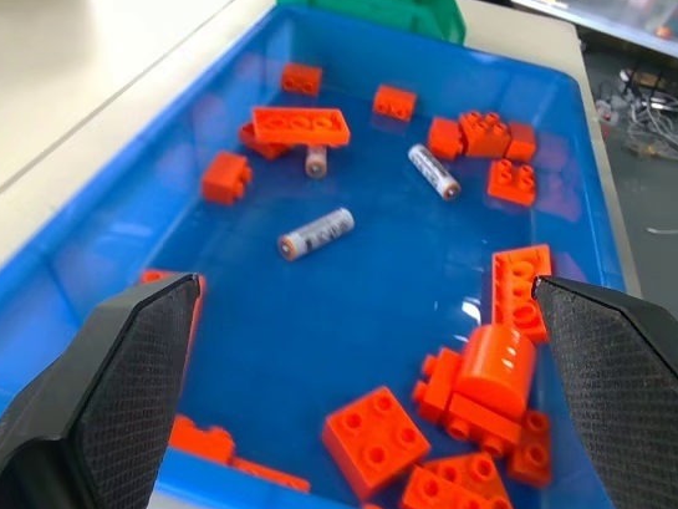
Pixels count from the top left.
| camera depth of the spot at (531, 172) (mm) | 330 |
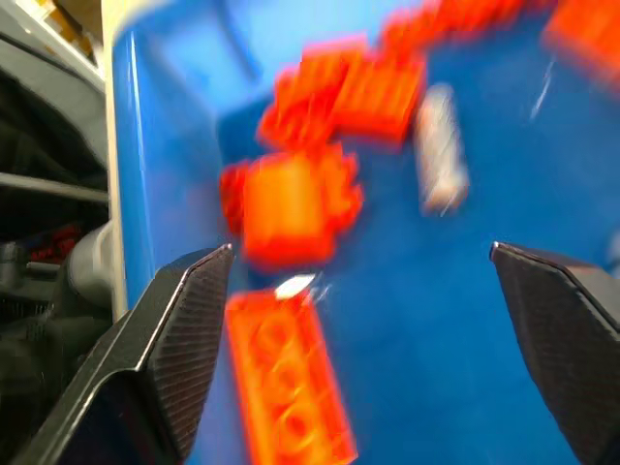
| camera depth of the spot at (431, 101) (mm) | 166 |
